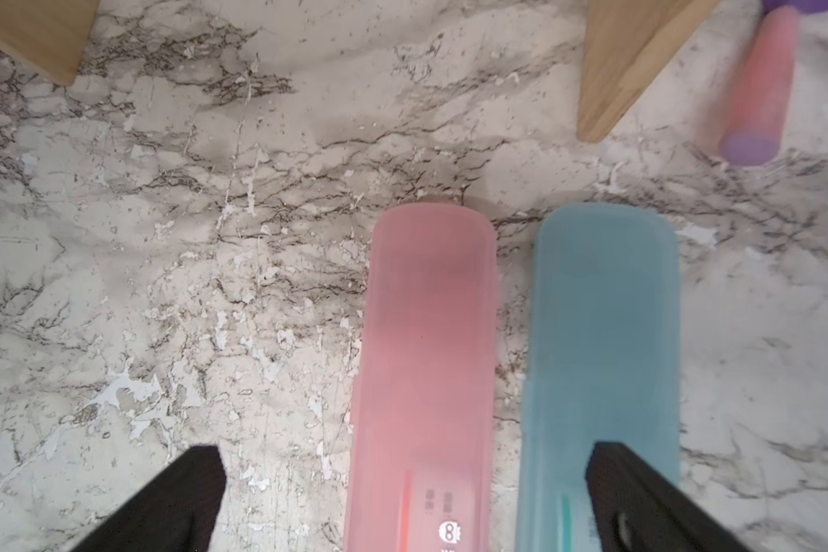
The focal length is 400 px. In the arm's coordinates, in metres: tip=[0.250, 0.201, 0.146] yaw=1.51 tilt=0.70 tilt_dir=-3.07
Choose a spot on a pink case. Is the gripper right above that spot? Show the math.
Pink case: pixel (423, 372)
Where the gripper would land: (419, 399)
Gap right in the image ≈ 0.002 m
Gap up in the image ≈ 0.014 m
Image right, in the arm's axes = (cos(yaw), sin(yaw)) = (cos(1.51), sin(1.51)) = (0.061, 0.998)
Image up, in the arm's axes = (-sin(yaw), cos(yaw)) = (-0.998, 0.061)
Move = gap right · image right + gap up · image up = 0.002 · (0.061, 0.998) + 0.014 · (-0.998, 0.061) = (-0.014, 0.003) m
Target = tip + move = (0.250, 0.201) + (-0.014, 0.003) = (0.236, 0.204) m
Distance to move = √((-0.014)² + 0.003²) = 0.014 m
Lined up (within 0.02 m)? 0.014 < 0.02, so yes
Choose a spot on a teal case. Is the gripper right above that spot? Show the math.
Teal case: pixel (603, 337)
Where the gripper would land: (419, 399)
Gap right in the image ≈ 0.101 m
Gap up in the image ≈ 0.033 m
Image right, in the arm's axes = (cos(yaw), sin(yaw)) = (cos(1.51), sin(1.51)) = (0.061, 0.998)
Image up, in the arm's axes = (-sin(yaw), cos(yaw)) = (-0.998, 0.061)
Move = gap right · image right + gap up · image up = 0.101 · (0.061, 0.998) + 0.033 · (-0.998, 0.061) = (-0.027, 0.103) m
Target = tip + move = (0.250, 0.201) + (-0.027, 0.103) = (0.223, 0.304) m
Distance to move = √((-0.027)² + 0.103²) = 0.106 m
Lined up (within 0.02 m)? 0.106 ≥ 0.02, so no
